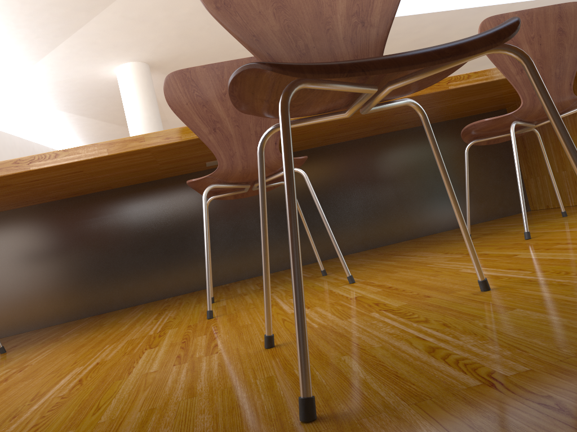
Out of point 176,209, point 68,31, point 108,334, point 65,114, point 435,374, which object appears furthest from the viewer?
point 65,114

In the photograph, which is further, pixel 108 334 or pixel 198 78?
pixel 108 334

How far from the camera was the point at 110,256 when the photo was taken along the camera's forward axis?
7.60 feet

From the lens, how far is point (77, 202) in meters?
2.31

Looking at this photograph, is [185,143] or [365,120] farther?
[365,120]

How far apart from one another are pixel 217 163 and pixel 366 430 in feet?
6.27

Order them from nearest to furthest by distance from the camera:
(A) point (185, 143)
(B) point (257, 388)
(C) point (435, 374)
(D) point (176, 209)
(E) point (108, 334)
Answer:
(C) point (435, 374), (B) point (257, 388), (E) point (108, 334), (A) point (185, 143), (D) point (176, 209)

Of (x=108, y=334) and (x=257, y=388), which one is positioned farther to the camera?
(x=108, y=334)

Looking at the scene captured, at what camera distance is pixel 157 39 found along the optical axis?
589cm

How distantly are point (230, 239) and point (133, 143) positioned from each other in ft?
2.82

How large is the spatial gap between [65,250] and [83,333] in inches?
28.2

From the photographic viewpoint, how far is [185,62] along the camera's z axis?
6.70 meters

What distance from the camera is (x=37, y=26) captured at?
499cm

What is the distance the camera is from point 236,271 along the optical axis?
2395mm

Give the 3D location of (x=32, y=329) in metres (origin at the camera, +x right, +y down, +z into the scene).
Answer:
(-1.15, 0.51, 2.25)

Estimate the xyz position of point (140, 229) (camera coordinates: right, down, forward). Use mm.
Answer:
(-696, 62, 2343)

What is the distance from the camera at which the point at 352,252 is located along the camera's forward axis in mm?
2481

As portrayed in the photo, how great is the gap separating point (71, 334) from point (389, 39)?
6.78m

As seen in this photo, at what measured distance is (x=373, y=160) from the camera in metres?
2.52

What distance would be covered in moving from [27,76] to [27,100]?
0.79m

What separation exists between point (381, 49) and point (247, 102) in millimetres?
310

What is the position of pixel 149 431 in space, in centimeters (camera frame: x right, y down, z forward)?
(-16, 25, 57)

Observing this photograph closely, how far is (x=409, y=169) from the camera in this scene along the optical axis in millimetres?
2548
